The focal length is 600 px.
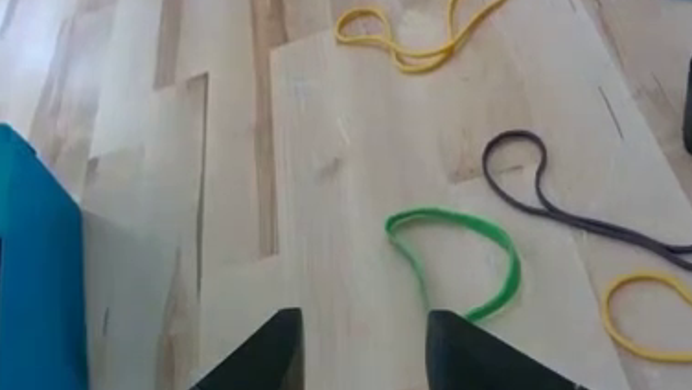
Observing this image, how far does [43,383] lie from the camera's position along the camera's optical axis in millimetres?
252

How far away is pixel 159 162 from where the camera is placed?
14.25 inches

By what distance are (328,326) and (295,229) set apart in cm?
5.8

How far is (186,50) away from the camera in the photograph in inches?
16.52

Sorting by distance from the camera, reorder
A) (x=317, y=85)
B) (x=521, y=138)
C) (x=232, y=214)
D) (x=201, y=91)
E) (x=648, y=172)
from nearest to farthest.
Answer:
(x=648, y=172) → (x=521, y=138) → (x=232, y=214) → (x=317, y=85) → (x=201, y=91)

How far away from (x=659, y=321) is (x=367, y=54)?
21.3 cm

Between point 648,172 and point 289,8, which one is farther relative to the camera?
point 289,8

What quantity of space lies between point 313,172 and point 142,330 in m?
0.120

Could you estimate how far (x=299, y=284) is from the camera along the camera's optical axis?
0.281 metres

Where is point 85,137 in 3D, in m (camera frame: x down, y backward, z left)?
(-0.040, -0.401, 0.179)

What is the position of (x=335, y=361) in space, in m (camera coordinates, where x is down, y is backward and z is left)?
(0.072, -0.253, 0.005)

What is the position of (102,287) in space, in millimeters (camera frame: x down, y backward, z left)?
(51, -319, 135)

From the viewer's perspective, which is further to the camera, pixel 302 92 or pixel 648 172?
pixel 302 92

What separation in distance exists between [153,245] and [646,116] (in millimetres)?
253

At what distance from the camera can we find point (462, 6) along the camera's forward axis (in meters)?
0.354

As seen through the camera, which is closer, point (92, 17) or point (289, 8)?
point (289, 8)

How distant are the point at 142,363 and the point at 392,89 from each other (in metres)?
0.195

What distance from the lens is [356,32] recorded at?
371 millimetres

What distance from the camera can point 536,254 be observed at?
0.253 m

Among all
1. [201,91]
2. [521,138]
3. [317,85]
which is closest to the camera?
[521,138]

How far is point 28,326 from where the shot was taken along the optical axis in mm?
256

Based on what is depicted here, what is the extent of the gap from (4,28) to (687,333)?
1.883ft

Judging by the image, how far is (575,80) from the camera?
29.8 centimetres
